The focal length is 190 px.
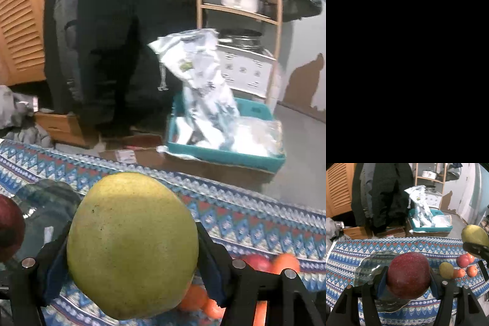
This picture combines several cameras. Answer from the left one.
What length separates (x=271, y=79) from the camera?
0.579 m

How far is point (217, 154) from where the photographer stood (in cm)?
49.6

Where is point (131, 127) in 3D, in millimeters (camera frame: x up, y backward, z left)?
(172, -916, 147)

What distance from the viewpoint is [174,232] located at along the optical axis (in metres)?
0.084

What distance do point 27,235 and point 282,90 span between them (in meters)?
1.789

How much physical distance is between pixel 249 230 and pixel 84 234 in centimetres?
34.1

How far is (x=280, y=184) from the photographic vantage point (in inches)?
33.69

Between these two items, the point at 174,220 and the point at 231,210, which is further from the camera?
the point at 231,210

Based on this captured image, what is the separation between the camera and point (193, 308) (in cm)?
22.0

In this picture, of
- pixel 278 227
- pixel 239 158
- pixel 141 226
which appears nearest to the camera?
pixel 141 226

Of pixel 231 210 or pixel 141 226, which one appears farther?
pixel 231 210

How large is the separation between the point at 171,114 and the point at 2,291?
573 millimetres

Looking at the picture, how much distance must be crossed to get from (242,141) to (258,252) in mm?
312

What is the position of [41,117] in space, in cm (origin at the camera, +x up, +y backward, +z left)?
(26.3, -87.8, 64.8)

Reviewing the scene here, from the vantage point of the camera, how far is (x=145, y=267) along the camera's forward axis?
0.072 meters

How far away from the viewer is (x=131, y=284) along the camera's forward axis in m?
0.068

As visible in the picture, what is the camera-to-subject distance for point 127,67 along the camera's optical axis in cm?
54.6

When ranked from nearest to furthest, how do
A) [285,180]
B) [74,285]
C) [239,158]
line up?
[74,285] → [239,158] → [285,180]

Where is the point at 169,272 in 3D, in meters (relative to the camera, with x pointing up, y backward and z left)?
(-0.048, -0.074, -0.004)

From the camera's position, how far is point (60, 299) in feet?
0.754

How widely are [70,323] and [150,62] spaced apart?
0.651 meters

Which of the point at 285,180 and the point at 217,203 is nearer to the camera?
the point at 217,203

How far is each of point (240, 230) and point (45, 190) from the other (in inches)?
16.57
